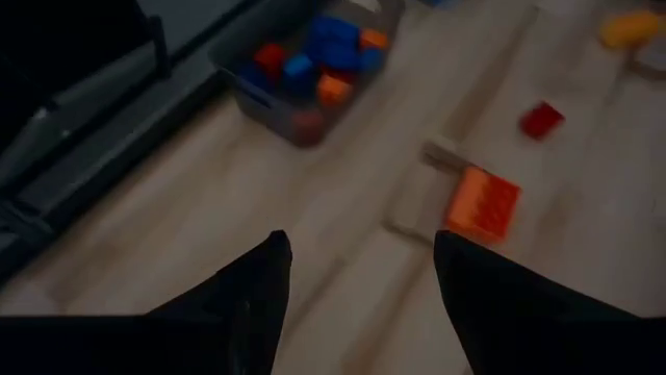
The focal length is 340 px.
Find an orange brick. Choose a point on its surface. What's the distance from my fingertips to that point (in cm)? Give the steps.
Where the fingertips would meet: pixel (366, 249), depth ≈ 11.0 cm
Orange brick: pixel (373, 40), depth ≈ 40.6 cm
Forward = object depth - fingertip depth = 40.6 - 11.0 = 29.6 cm
Right of the fingertips ≈ 3.6 cm
Down from the fingertips ≈ -20.1 cm
Straight-line distance = √(forward² + right² + down²) = √(29.6² + 3.6² + (-20.1)²) = 36.0 cm
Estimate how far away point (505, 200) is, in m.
0.33
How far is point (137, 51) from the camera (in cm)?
153.1
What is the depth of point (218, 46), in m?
0.35
